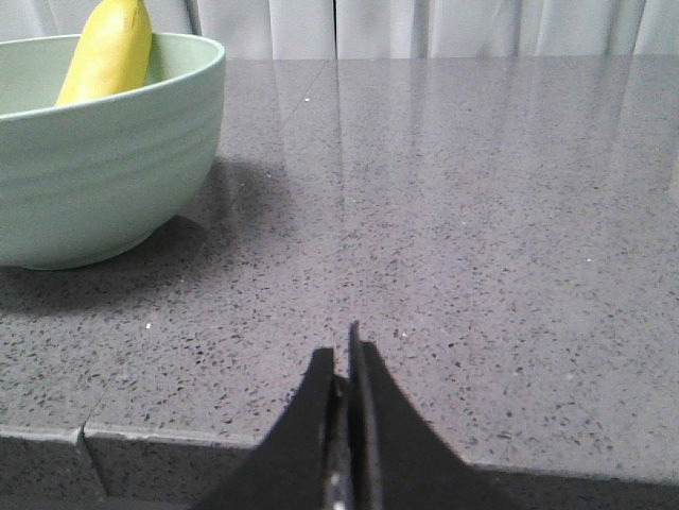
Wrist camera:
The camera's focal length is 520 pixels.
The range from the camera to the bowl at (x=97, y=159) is 8.5 inches.
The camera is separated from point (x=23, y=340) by 9.0 inches.
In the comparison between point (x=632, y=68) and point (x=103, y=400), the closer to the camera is point (x=103, y=400).
